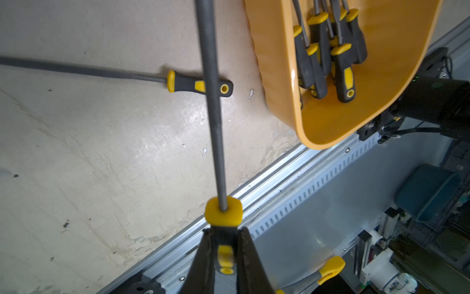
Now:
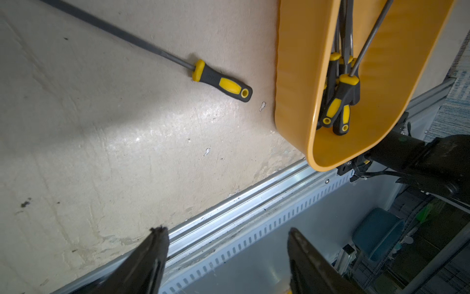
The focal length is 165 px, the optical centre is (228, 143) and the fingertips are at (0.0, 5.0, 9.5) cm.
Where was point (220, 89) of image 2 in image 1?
[197, 92]
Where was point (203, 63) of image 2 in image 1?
[173, 73]
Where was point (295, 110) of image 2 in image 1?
[279, 94]
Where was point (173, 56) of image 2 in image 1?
[143, 75]
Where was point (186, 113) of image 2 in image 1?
[174, 122]
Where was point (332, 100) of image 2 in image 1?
[330, 66]
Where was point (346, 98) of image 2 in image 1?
[345, 60]
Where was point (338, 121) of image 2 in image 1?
[341, 87]
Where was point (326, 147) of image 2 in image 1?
[328, 121]
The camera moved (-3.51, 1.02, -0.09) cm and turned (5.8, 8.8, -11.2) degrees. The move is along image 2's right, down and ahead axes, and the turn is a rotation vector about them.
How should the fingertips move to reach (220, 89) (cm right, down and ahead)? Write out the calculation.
Same point in image 1: (197, 92)
Lens distortion: small
With the camera's turn undone = (197, 92) rotated by (-5.8, -8.8, 11.2) degrees = (180, 101)
Parallax in x = 180 - 220 = -40 px
Pixels from centre = 180 - 228 = -48 px
Depth = (focal length × move right - pixels from centre × move ahead) / parallax = (165 × (-3.51) - (-48) × (-0.09)) / (-40) = (-579.15 - 4.32) / (-40) = -583.47 / (-40) = 14.6 cm
Right of the camera ≈ -0.8 cm
Down from the camera ≈ -4.5 cm
Offset = (right, down, depth) - fingertips = (-0.8, -4.5, 14.6) - (0.0, 5.0, 9.5) = (-0.8, -9.5, 5.1) cm
Between the fingers? no
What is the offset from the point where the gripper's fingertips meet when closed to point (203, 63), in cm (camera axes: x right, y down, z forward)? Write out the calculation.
Same point in image 1: (173, 73)
Lens distortion: small
With the camera's turn undone = (173, 73) rotated by (-5.8, -8.8, 11.2) degrees = (160, 77)
Parallax in x = 160 - 203 = -43 px
Pixels from centre = 160 - 228 = -68 px
Depth = (focal length × move right - pixels from centre × move ahead) / parallax = (165 × (-3.51) - (-68) × (-0.09)) / (-43) = (-579.15 - 6.12) / (-43) = -585.27 / (-43) = 13.6 cm
Right of the camera ≈ -2.1 cm
Down from the camera ≈ -6.2 cm
Offset = (right, down, depth) - fingertips = (-2.1, -6.2, 13.6) - (0.0, 5.0, 9.5) = (-2.1, -11.2, 4.1) cm
Between the fingers? no
